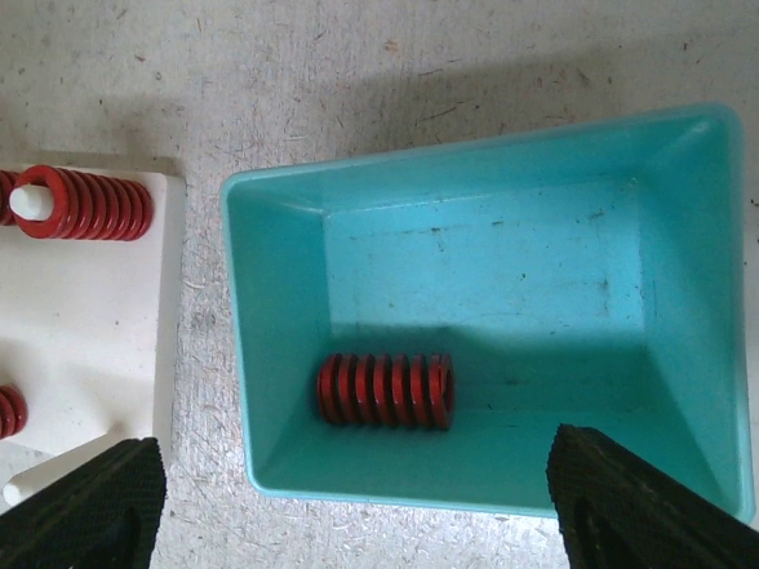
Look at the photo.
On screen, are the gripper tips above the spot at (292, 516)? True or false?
True.
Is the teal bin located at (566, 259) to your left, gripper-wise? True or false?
False
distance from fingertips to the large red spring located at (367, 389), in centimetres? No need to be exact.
Measured at the fingertips, my distance to the large red spring located at (367, 389) is 10 cm.
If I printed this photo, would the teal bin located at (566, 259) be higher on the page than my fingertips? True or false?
True.
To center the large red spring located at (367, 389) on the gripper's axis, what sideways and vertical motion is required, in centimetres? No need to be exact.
In the gripper's own frame, pointing the fingers straight at the large red spring located at (367, 389) calls for a shift of 1 cm right and 5 cm down.
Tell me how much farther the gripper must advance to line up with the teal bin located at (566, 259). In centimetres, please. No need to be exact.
The approach depth from the fingertips to the teal bin located at (566, 259) is about 11 cm.
